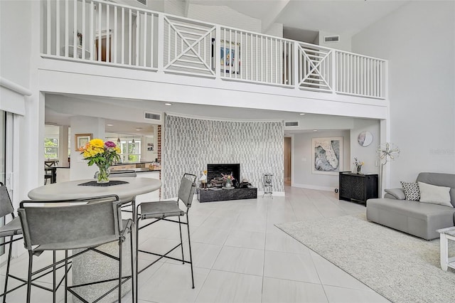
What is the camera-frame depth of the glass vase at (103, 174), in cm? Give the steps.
Edge pixels: (103, 164), (103, 183)
Actual size parallel to the image plane ≈ 18.9 cm
Size in the image = 183 − 164 = 19 px
Focal length ≈ 220 px
Distance = focal length × actual size / size in the image = 220 × 18.9 / 19 = 218.8 cm
